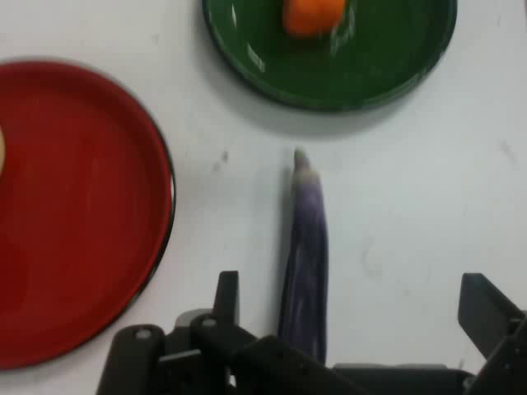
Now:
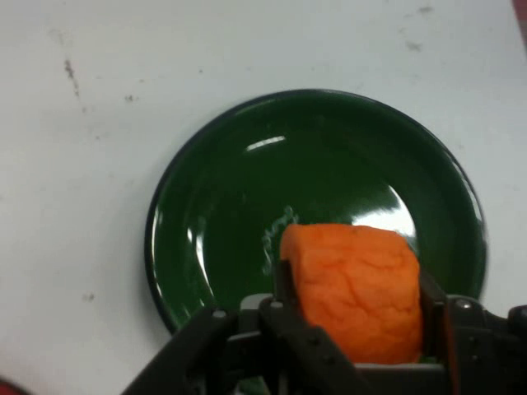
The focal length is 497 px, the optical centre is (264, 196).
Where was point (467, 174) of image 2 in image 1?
out of view
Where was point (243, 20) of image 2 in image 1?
out of view
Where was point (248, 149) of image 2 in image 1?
out of view
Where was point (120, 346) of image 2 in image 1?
[175, 70]
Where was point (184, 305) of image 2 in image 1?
[224, 39]
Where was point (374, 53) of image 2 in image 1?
out of view
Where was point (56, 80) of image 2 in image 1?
out of view
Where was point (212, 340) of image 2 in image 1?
on the gripper
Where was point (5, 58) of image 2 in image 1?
out of view
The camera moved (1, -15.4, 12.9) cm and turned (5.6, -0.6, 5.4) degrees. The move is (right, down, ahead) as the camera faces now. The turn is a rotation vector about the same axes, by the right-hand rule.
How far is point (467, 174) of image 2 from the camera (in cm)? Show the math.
Match in image 1: out of view, so can't triangulate
Depth ≈ 35.7 cm
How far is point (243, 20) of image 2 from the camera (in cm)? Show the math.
Match in image 1: out of view, so can't triangulate
Depth ≈ 40.9 cm
